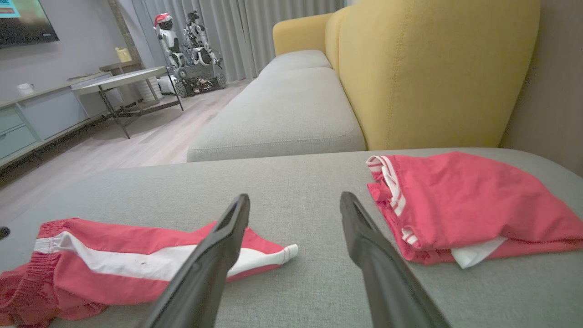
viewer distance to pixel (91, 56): 243.5 centimetres
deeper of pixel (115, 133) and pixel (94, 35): pixel (94, 35)
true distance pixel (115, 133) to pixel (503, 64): 271.5 centimetres
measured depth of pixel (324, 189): 35.0 centimetres
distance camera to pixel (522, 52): 42.1 centimetres
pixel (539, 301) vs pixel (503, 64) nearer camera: pixel (539, 301)
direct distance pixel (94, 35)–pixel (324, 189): 360.3 centimetres
